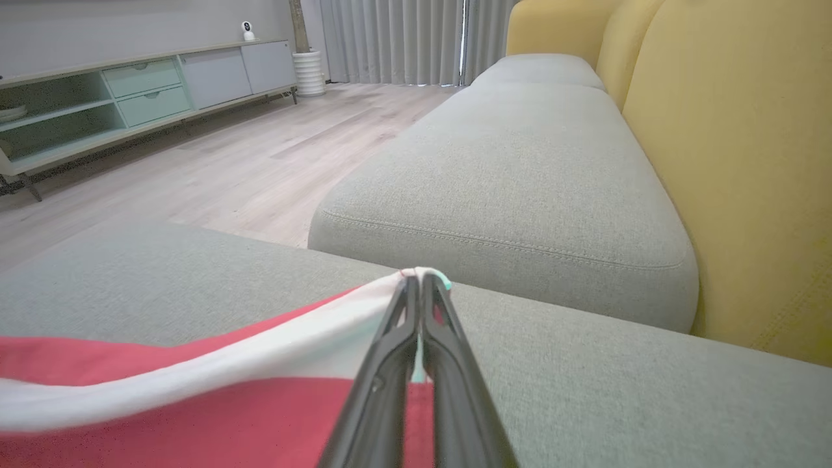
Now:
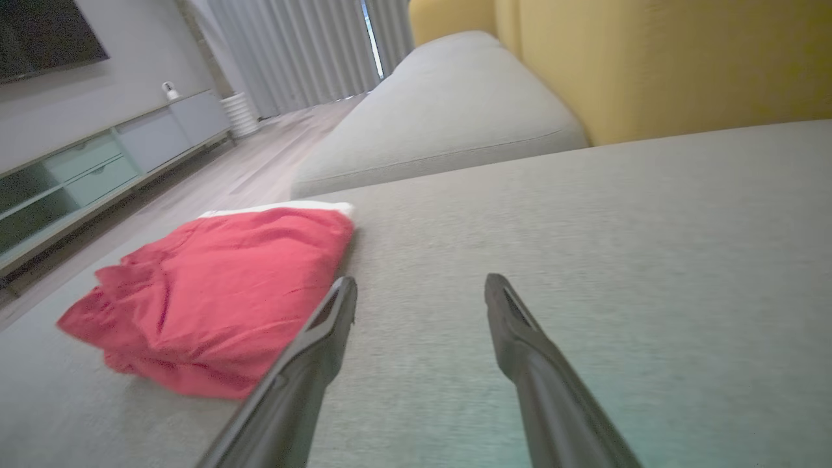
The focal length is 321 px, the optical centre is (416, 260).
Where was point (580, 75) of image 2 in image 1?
[716, 190]
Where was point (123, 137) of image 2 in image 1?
[186, 67]
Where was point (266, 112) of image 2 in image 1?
[335, 77]
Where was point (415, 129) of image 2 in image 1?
[481, 192]
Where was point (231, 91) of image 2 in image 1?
[308, 47]
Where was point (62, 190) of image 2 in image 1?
[112, 105]
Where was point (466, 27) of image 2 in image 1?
[565, 49]
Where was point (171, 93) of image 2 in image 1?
[248, 34]
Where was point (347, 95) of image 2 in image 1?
[420, 82]
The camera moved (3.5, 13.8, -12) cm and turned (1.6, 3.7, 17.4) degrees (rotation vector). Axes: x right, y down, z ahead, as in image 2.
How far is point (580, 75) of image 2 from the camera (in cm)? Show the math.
Same point in image 1: (716, 190)
Lens distortion: too large to triangulate
Depth by eye ≈ 55.9 cm
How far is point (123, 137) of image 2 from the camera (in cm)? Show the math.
Same point in image 1: (186, 67)
Lens distortion: too large to triangulate
Depth by eye ≈ 194.4 cm
